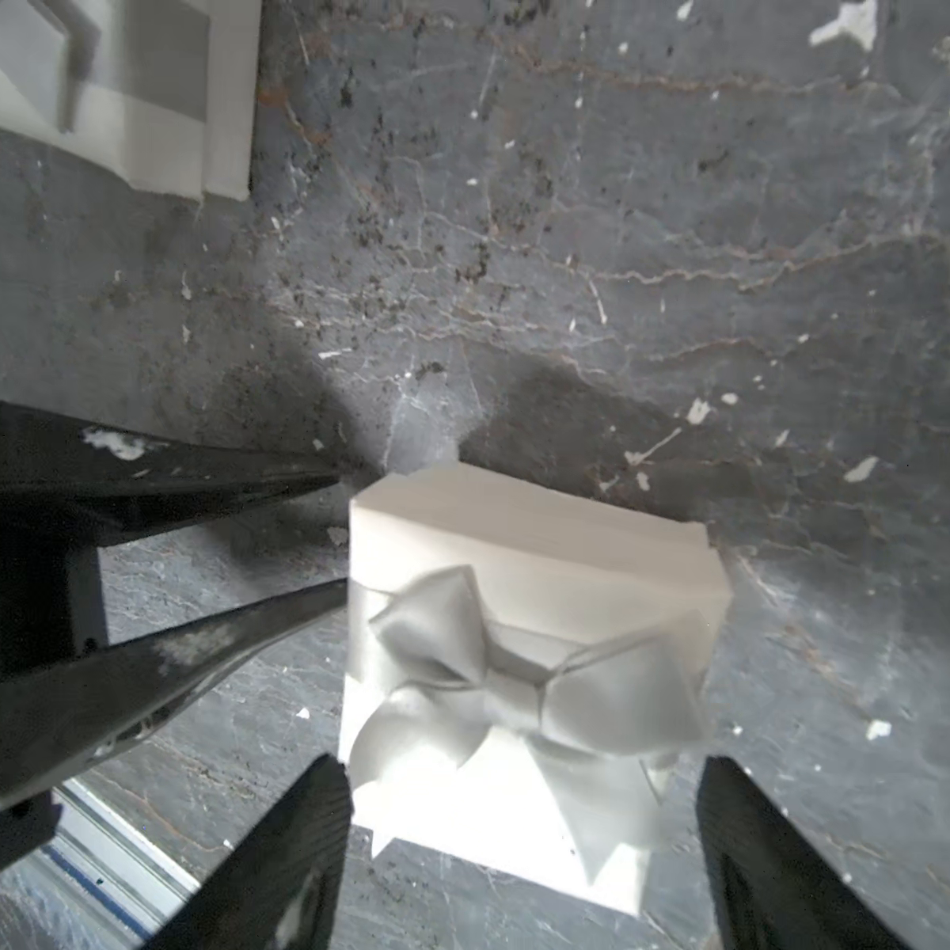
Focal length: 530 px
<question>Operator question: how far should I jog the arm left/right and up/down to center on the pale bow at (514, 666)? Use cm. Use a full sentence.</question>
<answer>For a straight-on approach to the pale bow at (514, 666), shift the end effector 0.8cm left and 1.2cm up.</answer>
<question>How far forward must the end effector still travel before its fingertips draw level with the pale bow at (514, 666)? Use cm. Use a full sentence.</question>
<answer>Projected onto the approach axis, the distance from the fingertips to the pale bow at (514, 666) comes to 1.4cm.</answer>
